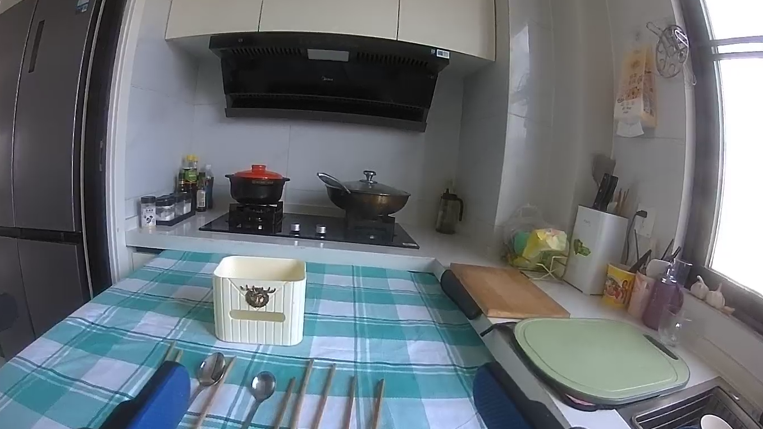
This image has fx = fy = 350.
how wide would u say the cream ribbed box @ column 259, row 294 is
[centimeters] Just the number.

15.8

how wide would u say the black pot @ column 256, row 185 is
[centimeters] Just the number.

20.7

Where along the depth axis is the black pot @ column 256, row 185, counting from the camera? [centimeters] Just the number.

123.8

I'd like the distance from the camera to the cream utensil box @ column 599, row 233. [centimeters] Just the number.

77.3

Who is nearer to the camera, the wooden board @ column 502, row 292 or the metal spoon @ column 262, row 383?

metal spoon

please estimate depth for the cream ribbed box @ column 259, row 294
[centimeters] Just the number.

57.4

